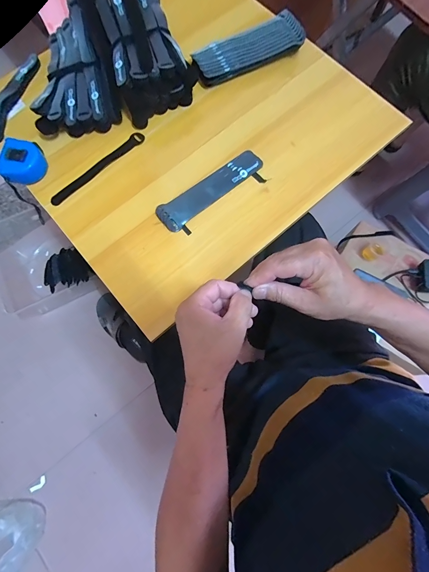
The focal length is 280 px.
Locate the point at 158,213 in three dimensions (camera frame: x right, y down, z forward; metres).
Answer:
(-0.094, -0.120, 0.478)

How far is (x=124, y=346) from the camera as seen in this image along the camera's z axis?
86.0 cm

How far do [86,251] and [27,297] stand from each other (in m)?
0.643

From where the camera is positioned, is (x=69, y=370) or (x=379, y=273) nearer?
(x=379, y=273)

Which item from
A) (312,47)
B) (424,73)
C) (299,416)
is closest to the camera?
(299,416)

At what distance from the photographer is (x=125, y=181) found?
1.670ft

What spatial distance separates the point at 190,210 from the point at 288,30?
384 mm

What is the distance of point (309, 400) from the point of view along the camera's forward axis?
0.353 meters

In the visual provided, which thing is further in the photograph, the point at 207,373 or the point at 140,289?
the point at 140,289

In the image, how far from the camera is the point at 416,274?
706mm

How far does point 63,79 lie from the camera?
0.500 m

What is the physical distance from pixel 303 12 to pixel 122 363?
1.141 m

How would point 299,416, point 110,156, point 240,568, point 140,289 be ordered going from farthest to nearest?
point 110,156 → point 140,289 → point 299,416 → point 240,568

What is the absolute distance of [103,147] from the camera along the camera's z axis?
20.50 inches

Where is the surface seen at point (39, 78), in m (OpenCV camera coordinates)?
(-0.330, -0.389, 0.542)

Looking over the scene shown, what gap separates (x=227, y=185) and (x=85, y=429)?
801 mm

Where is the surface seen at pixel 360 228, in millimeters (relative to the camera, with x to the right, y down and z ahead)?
(386, -149, 769)

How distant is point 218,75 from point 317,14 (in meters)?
0.532

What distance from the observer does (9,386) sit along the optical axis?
891mm

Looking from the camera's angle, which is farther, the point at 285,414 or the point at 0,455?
the point at 0,455

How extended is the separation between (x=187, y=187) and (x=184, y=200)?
24 mm

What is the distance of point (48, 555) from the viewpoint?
0.745 meters

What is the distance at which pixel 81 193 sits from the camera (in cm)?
49.6
